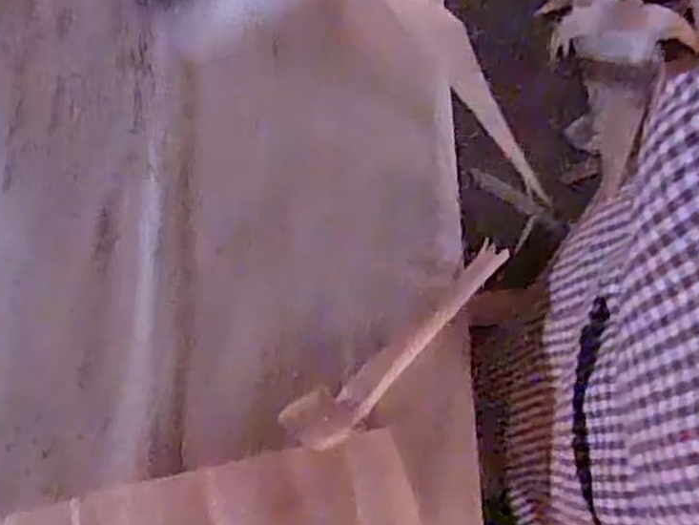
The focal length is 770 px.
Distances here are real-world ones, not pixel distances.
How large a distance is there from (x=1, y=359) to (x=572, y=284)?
39.7 centimetres

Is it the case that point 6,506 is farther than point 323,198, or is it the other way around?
point 323,198

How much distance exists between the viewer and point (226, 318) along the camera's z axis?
538mm

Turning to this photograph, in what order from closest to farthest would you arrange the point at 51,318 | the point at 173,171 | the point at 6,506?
the point at 6,506 < the point at 51,318 < the point at 173,171

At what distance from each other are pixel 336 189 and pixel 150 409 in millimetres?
221

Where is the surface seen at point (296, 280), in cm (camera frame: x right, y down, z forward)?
(-4.0, 1.3, 56.2)

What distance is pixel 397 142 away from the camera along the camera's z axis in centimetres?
61.8

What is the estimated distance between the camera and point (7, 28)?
2.059 feet

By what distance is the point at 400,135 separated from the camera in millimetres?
620

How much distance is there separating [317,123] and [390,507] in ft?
0.969

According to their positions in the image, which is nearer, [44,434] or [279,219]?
[44,434]

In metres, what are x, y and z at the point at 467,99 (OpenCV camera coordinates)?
(0.093, -0.130, 0.631)

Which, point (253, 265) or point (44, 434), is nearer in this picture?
point (44, 434)

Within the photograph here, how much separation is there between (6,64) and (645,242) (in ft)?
1.719

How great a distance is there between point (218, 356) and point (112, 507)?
0.410 feet

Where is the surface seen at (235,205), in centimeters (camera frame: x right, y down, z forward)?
(-8.7, -4.3, 57.6)

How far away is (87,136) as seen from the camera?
0.581 metres

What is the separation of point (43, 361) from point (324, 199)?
23.9cm

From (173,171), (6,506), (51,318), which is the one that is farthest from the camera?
(173,171)

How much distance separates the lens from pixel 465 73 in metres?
0.631

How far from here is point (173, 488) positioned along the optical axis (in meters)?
0.454

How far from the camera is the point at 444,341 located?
1.819ft

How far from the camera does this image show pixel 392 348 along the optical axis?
545mm
